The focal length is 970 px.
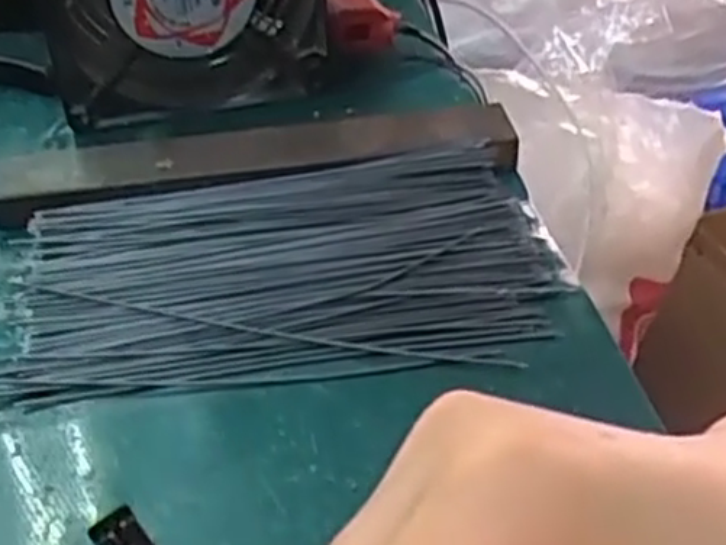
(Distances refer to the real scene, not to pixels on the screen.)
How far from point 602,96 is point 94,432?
0.546 m

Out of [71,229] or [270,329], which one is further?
[71,229]

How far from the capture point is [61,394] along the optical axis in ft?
1.004

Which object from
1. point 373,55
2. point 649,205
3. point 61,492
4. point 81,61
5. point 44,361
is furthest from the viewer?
point 649,205

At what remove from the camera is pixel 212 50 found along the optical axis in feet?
1.374

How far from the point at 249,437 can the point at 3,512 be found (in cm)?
7.4

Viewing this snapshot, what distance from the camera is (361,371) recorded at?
1.033 feet

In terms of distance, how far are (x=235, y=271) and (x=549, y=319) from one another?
10.9 centimetres

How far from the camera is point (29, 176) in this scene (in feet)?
1.245

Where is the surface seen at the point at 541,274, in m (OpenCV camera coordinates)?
(0.062, 0.001, 0.341)

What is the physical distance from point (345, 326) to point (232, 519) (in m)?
0.079

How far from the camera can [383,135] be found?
1.284ft

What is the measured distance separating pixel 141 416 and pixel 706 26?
0.982 meters

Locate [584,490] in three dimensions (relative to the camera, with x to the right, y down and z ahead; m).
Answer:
(0.034, 0.033, 0.150)

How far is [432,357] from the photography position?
0.318m

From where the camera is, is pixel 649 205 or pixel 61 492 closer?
pixel 61 492

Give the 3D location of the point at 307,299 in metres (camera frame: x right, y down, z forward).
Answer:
(-0.019, 0.009, 0.332)

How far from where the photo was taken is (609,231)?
72.2 cm

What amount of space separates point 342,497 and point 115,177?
168mm

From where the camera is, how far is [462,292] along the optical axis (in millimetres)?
334

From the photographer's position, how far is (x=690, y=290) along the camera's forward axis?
1.079m

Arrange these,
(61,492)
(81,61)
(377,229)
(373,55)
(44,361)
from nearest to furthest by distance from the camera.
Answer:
(61,492) < (44,361) < (377,229) < (81,61) < (373,55)

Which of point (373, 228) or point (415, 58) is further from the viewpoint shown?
point (415, 58)
